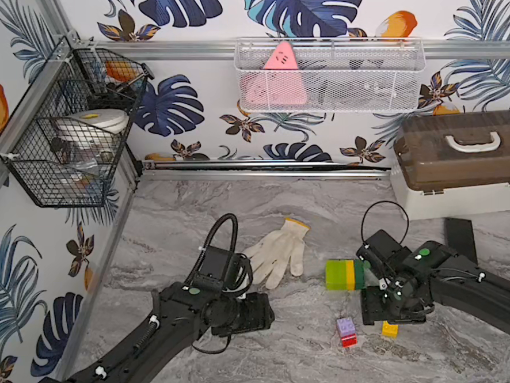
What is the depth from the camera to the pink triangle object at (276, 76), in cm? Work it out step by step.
Physical span ≈ 11.2 cm
Opposite edges: (276, 49), (276, 104)
Apparent span = 104 - 49 = 55 px
Focal length ≈ 430 px
Depth = focal length * physical span / apparent span = 430 * 11.2 / 55 = 87.6 cm
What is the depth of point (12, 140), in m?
0.74
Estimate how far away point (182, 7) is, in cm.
89.2
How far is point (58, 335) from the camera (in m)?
0.93
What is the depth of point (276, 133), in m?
1.21
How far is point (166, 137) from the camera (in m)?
1.23
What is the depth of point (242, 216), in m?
1.16
